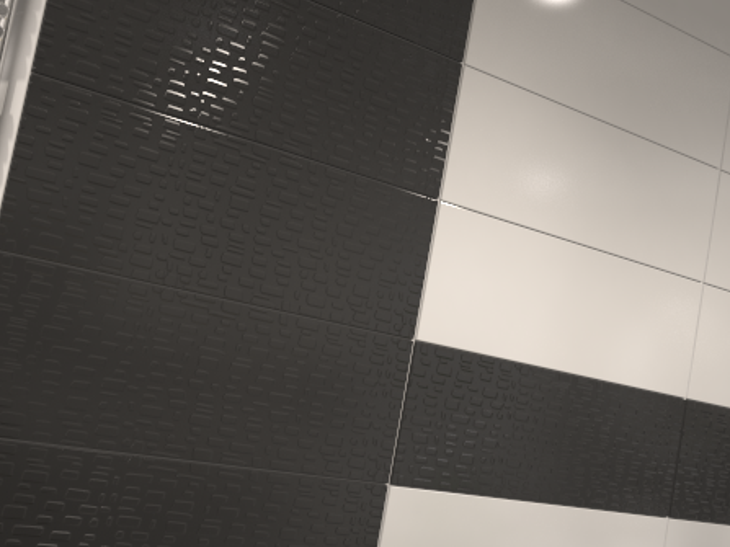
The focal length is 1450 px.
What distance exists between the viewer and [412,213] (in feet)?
9.20

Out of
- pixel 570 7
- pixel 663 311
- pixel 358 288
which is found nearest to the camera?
pixel 358 288

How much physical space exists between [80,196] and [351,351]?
63 cm

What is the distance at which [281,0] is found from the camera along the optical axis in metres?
2.57

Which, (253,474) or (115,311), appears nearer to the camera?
(115,311)

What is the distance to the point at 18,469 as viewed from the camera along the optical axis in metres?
2.30

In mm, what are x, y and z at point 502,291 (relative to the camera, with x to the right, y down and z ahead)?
(284, 37, 2978)

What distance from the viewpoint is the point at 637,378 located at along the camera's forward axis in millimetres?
3281

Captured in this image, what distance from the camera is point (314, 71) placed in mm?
2629

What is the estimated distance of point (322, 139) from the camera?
8.70ft

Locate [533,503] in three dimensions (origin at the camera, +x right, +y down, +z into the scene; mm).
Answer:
(357, 487, 3072)

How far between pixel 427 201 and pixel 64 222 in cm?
78

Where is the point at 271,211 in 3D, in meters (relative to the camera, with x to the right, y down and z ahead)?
(-0.16, -0.11, 2.59)

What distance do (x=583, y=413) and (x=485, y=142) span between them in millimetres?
664

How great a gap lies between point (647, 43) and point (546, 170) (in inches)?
17.7

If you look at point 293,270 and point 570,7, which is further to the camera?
point 570,7

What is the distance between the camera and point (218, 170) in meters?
2.51

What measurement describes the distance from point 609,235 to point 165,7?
122cm

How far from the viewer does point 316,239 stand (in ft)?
8.71

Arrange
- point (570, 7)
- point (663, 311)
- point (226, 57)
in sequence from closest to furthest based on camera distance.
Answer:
1. point (226, 57)
2. point (570, 7)
3. point (663, 311)

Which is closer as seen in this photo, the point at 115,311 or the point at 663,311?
the point at 115,311

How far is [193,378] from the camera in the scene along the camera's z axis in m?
2.50

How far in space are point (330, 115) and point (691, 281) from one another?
3.80 ft
